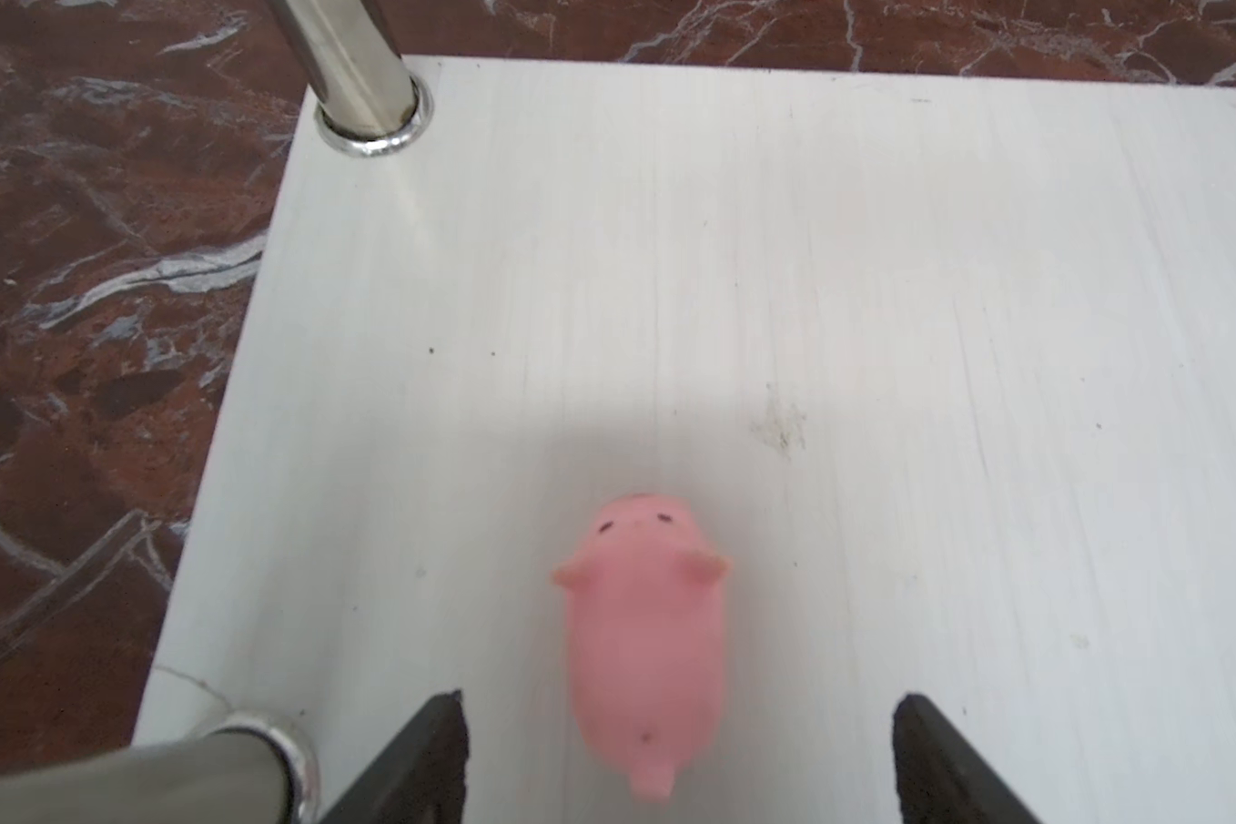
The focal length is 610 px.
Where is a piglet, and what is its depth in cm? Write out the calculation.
Position in the image: (645, 595)
Endpoints: (568, 644), (724, 651)
Apparent span = √((724 - 568)² + (651 - 644)²) = 156 px
True span ≈ 2.8 cm
Distance = focal length × true span / apparent span = 610 × 2.8 / 156 = 10.9 cm
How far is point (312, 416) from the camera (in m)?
0.142
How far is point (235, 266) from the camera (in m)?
0.228
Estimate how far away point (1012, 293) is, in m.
0.165
